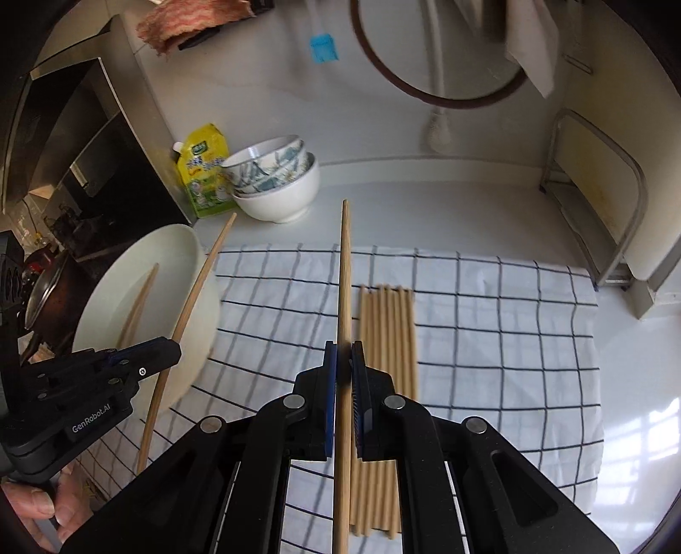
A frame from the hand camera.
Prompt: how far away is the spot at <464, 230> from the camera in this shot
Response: 31.3 centimeters

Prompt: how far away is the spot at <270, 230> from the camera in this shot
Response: 39.1 centimeters

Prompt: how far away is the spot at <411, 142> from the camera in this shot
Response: 35.2 centimeters

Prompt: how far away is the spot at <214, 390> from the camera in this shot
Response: 24.8 centimeters

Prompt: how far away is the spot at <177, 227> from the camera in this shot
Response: 31.9 centimeters

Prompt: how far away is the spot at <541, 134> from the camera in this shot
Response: 26.7 centimeters

